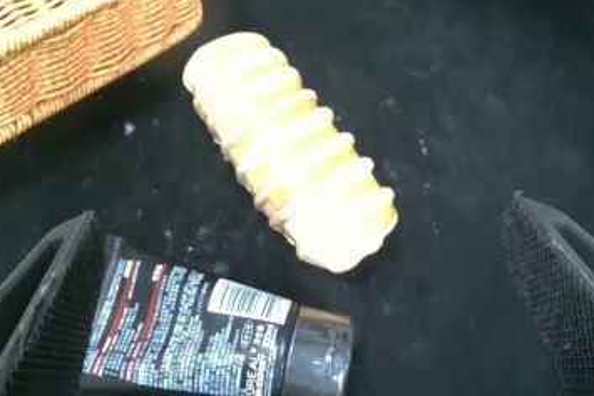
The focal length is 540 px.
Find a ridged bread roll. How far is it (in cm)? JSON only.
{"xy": [291, 151], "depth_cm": 27.8}
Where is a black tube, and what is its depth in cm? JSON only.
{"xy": [211, 351], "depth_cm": 23.7}
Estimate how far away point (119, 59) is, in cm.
29.8
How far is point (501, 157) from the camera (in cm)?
34.7
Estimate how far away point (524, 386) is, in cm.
29.5
